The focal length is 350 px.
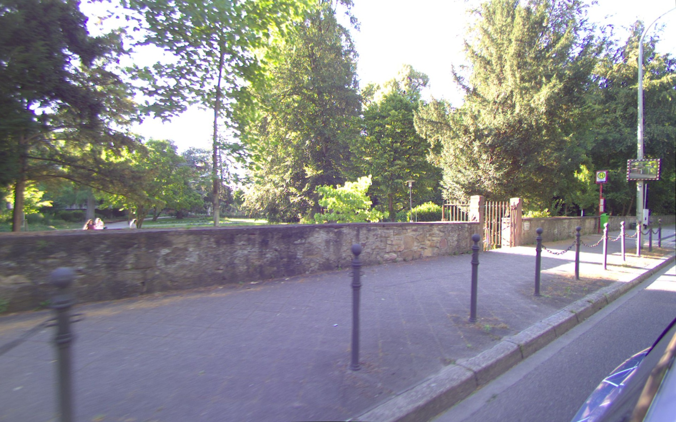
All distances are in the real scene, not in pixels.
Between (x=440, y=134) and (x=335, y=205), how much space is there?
22.4 ft

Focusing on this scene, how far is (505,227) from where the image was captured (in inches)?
485

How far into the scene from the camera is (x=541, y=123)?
12152 millimetres

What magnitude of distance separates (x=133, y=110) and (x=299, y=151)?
75.6ft

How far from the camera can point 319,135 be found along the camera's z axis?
27.2m

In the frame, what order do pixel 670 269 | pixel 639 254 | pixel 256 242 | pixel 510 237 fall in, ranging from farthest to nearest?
pixel 510 237, pixel 639 254, pixel 670 269, pixel 256 242

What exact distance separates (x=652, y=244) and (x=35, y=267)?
18.1 m

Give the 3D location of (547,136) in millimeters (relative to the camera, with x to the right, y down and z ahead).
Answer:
(7961, -2511, 13002)

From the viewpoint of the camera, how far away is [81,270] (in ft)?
14.4

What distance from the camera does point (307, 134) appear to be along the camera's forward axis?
26830 mm

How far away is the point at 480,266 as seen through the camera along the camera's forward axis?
7696 millimetres

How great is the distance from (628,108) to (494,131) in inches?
888

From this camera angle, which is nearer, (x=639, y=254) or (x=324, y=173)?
(x=639, y=254)

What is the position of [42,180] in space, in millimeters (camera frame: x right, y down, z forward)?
(-12909, -1136, 15523)

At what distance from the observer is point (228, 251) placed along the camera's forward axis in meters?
5.60

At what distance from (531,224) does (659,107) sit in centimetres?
2335

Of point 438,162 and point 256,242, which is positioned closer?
point 256,242

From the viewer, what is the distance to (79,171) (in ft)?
44.7

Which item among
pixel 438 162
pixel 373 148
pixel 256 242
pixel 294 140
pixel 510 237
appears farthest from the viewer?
pixel 294 140

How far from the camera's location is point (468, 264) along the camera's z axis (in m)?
7.84

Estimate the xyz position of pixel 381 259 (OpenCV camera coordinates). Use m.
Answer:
(1.07, 1.11, 7.76)

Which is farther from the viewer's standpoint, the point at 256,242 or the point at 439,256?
the point at 439,256

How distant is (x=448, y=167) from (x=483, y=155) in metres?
2.53
